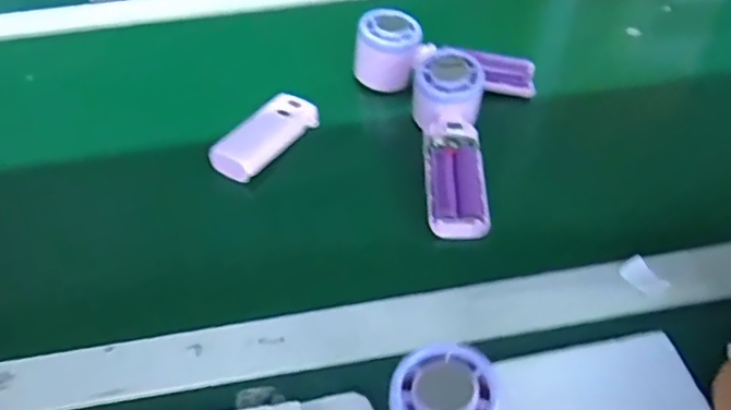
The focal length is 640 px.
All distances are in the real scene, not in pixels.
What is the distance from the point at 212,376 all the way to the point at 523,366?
19.7 cm

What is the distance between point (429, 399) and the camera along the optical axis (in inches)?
12.75

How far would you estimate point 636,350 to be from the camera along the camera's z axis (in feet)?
1.315

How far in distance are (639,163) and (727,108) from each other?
16.7 centimetres

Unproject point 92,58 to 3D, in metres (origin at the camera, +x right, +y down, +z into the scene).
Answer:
(-0.272, -0.146, 0.617)

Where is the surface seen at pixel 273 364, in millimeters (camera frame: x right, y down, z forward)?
(-59, 103, 407)

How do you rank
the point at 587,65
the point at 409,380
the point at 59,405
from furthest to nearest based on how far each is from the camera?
1. the point at 587,65
2. the point at 59,405
3. the point at 409,380

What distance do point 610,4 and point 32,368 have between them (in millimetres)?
738

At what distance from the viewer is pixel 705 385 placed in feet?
1.289

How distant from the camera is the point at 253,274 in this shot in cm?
61.5

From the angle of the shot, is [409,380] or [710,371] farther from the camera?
[710,371]

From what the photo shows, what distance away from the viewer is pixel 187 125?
2.074ft

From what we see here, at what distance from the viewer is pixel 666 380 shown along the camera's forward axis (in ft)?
1.274

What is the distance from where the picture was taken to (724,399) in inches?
15.24

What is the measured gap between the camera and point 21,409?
0.385 m

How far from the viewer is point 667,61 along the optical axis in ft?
2.789

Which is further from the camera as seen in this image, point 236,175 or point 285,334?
point 236,175

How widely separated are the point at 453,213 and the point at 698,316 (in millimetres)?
172

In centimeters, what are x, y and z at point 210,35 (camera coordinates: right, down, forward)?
(-15.4, -16.8, 62.1)

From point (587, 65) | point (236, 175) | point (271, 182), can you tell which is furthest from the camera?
point (587, 65)

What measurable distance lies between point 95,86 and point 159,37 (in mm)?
81

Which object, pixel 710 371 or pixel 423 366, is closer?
pixel 423 366

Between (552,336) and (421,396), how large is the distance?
0.415 feet
